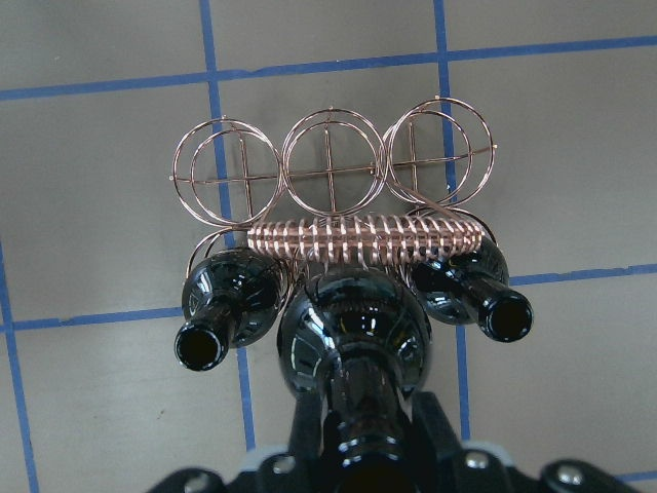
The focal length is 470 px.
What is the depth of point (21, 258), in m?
0.500
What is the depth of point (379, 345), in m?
0.184
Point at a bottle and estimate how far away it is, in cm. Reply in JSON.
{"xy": [231, 292], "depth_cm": 30.8}
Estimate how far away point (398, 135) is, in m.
0.497
